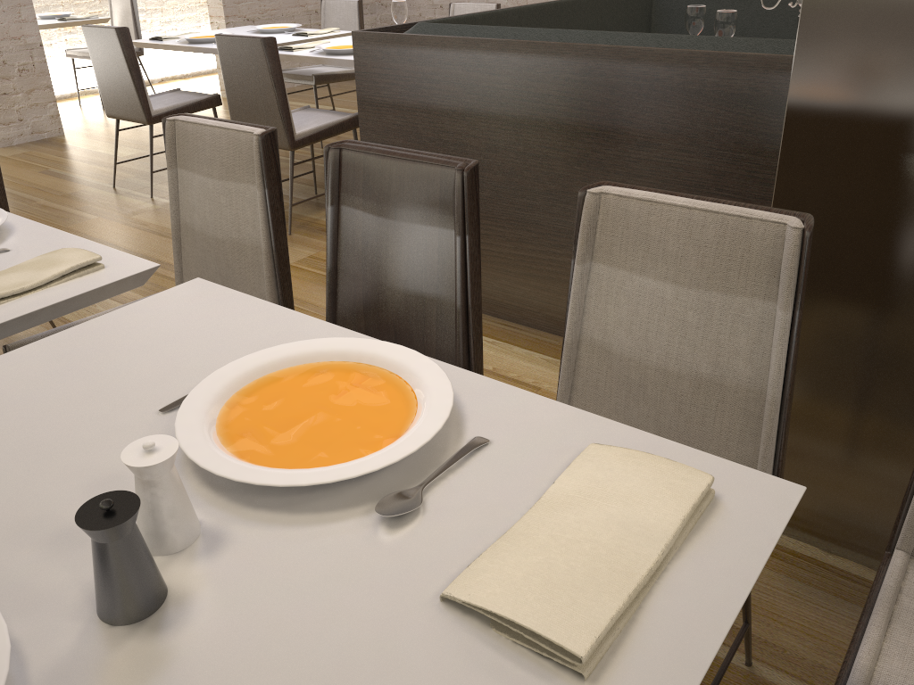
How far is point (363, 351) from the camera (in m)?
0.920
